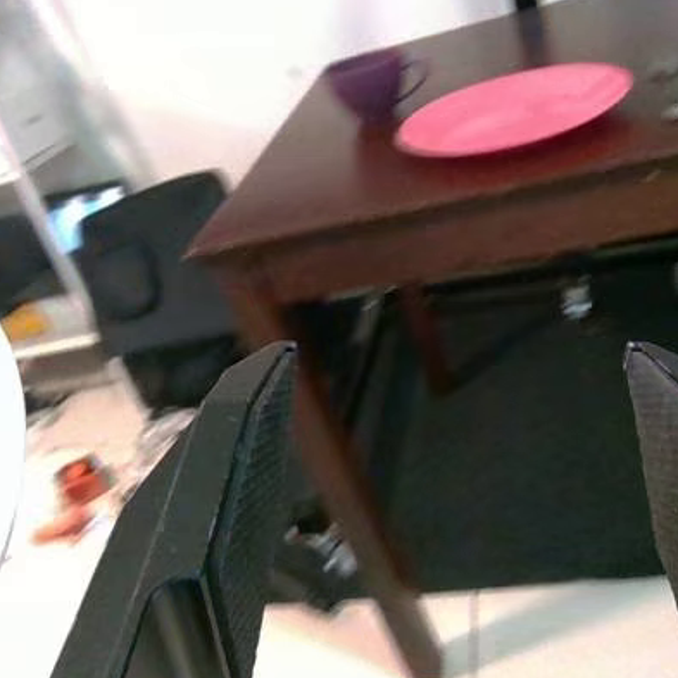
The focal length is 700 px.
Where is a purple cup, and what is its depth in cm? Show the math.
Location: (368, 80)
Edges: (347, 107), (396, 50)
Apparent size = sqrt((396 - 347)**2 + (107 - 50)**2) = 75 px
True size ~ 8.1 cm
Distance = focal length * true size / apparent size = 700 * 8.1 / 75 = 75.6 cm
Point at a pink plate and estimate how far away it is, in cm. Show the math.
Location: (520, 109)
Edges: (398, 141), (631, 80)
Apparent size = sqrt((631 - 398)**2 + (141 - 80)**2) = 241 px
True size ~ 20.5 cm
Distance = focal length * true size / apparent size = 700 * 20.5 / 241 = 59.5 cm
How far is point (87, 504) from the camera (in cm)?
128.8
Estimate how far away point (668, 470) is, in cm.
9.5
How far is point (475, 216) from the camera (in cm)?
53.0
